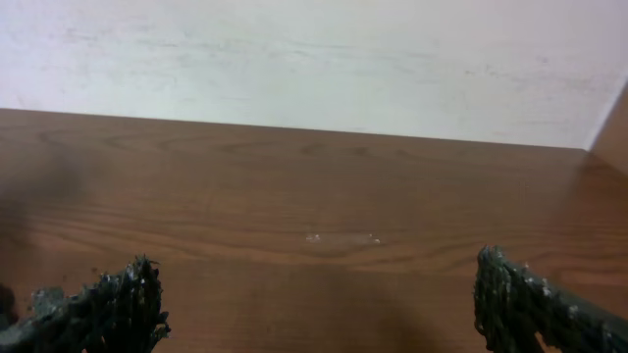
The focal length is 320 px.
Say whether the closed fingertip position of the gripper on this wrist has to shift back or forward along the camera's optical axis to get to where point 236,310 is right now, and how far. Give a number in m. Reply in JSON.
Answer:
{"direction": "forward", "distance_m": 0.178}

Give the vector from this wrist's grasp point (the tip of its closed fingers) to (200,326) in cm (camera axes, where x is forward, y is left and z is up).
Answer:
(16.4, 9.0, -8.9)

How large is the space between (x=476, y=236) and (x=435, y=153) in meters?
0.212

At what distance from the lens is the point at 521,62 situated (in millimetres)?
535

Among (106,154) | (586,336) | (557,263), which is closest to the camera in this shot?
(586,336)

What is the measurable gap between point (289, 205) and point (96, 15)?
45.8cm

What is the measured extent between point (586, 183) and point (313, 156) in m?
0.427

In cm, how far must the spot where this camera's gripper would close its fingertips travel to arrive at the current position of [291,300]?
20.5

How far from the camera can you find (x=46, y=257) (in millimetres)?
311

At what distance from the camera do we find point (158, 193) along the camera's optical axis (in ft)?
1.345

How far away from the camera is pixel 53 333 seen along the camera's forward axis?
0.204ft

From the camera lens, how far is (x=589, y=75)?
54.3 centimetres

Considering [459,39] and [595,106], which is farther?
[595,106]

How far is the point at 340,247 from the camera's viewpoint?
344 millimetres

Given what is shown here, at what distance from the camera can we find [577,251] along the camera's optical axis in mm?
357

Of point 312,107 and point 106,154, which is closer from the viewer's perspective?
point 106,154

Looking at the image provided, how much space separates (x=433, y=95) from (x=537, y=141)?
0.233m

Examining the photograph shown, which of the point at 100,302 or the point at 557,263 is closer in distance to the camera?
the point at 100,302

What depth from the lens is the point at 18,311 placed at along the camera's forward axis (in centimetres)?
26.2

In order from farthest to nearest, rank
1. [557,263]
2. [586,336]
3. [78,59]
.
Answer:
[78,59], [557,263], [586,336]

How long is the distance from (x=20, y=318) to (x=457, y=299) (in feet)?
1.227

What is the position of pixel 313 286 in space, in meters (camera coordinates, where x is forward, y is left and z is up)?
(0.298, -0.002, -0.105)

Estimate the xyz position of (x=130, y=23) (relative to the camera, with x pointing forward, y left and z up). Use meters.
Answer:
(0.521, 0.298, 0.251)

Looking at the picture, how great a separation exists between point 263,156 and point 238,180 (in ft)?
0.261

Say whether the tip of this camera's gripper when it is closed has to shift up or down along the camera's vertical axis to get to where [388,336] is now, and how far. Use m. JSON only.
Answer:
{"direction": "down", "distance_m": 0.097}

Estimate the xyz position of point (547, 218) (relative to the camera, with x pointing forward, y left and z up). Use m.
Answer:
(0.407, -0.304, -0.056)

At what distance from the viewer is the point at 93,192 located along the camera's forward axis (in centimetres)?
40.6
